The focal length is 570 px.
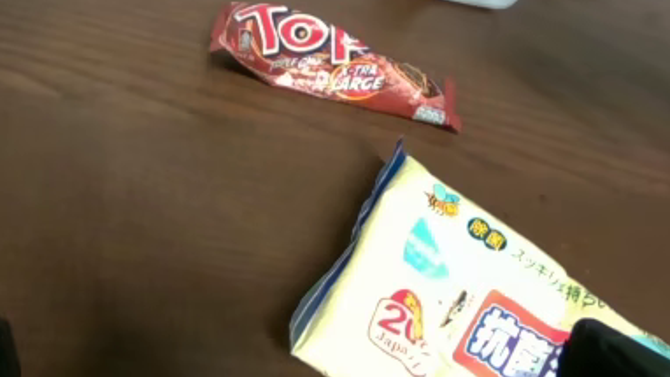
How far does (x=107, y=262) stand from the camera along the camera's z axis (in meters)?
0.24

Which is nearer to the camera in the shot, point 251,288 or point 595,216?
point 251,288

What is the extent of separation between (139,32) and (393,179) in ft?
0.60

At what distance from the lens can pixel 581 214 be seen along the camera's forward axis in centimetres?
37.0

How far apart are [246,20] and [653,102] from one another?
0.37 meters

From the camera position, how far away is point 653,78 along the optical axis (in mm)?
534

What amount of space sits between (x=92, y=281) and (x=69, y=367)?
0.04 metres

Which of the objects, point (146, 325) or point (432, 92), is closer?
point (146, 325)

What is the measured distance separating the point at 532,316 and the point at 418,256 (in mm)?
54

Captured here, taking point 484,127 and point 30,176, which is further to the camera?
point 484,127

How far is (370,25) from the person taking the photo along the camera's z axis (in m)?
0.43

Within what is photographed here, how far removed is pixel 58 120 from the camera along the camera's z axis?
0.27 m

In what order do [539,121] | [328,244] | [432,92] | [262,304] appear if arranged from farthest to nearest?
[539,121]
[432,92]
[328,244]
[262,304]

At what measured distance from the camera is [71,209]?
0.24 m

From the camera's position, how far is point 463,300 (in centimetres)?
24.9

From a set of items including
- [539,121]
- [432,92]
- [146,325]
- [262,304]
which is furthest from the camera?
[539,121]

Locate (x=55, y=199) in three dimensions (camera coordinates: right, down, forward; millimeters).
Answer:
(-125, 5, 244)

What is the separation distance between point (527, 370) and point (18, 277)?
208 mm

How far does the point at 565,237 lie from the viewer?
35.1 cm

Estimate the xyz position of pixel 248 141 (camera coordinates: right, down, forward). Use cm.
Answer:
(-4.8, -2.6, 30.8)

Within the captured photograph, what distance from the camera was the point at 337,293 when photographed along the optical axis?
0.23 meters

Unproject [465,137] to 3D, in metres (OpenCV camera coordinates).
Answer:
(0.084, -0.034, 0.380)

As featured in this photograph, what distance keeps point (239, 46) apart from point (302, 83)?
0.04 metres
